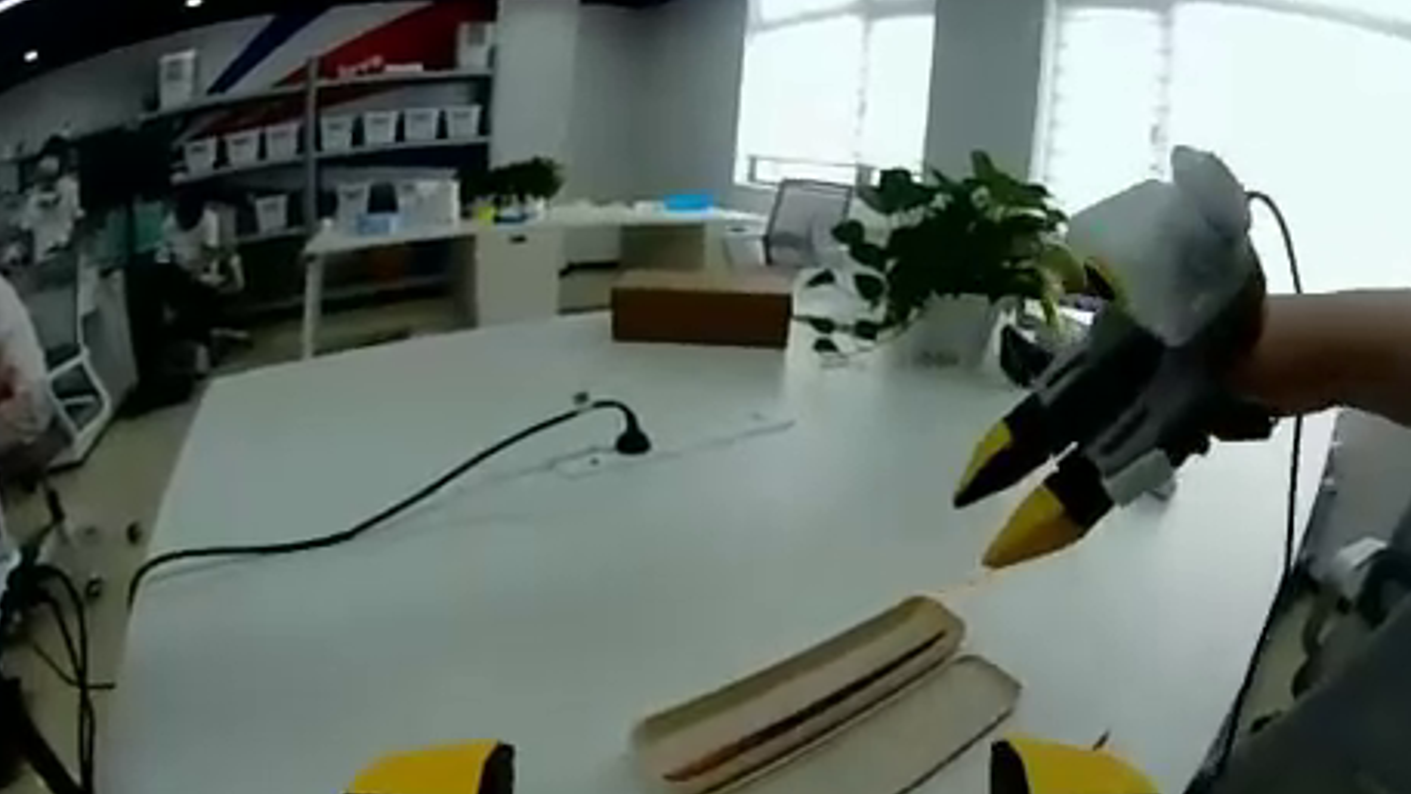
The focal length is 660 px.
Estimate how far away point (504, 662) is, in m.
0.387
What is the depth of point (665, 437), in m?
0.728
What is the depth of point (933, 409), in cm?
88.7
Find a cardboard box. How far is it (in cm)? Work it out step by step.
Pixel: (742, 310)
Edge pixels: (612, 310), (791, 310)
Size in the image = 791 - 612 = 179 px
Real size: about 29.4 cm
Distance from the camera = focal length * real size / size in the image = 660 * 29.4 / 179 = 108.4 cm
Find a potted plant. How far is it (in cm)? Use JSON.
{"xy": [967, 248], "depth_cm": 101.2}
